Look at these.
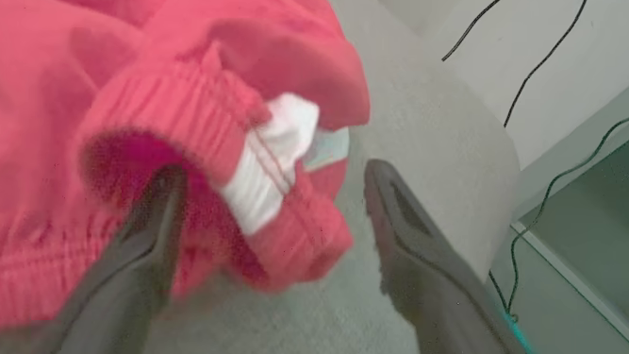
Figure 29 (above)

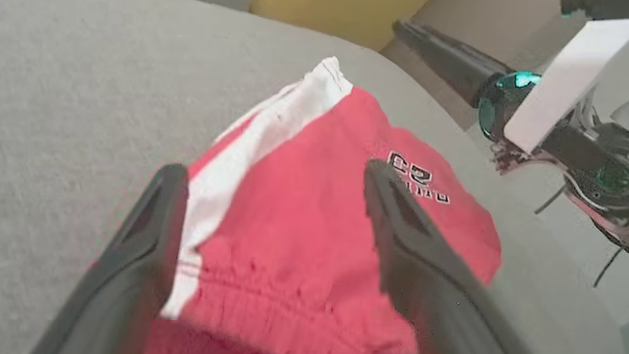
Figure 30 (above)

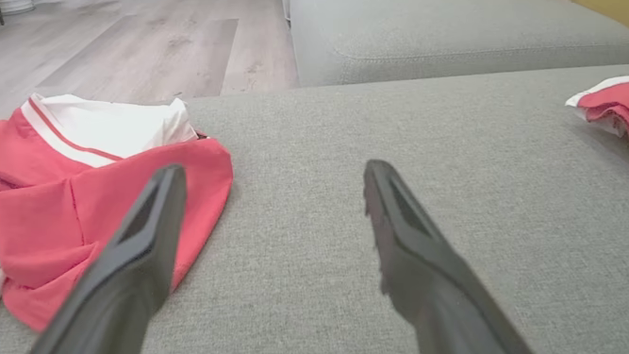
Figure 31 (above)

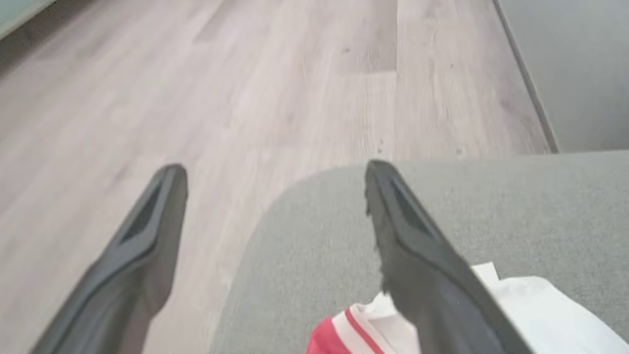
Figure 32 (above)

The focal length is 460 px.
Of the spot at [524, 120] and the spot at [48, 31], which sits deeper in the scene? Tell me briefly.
The spot at [48, 31] is farther.
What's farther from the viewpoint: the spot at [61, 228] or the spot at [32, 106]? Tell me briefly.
It would be the spot at [32, 106].
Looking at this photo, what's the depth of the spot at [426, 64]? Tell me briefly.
It's roughly 127.1 centimetres from the lens.
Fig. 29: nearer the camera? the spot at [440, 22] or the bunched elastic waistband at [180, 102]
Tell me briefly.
I'd say the bunched elastic waistband at [180, 102].
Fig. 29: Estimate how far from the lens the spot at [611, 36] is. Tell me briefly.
That's 87.8 centimetres.
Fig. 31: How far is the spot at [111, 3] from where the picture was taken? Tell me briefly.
Approximately 310.4 centimetres.
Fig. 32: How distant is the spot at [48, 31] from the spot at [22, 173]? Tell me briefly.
roughly 117.3 centimetres
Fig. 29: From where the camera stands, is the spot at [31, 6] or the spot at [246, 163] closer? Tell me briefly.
The spot at [246, 163] is the nearer one.
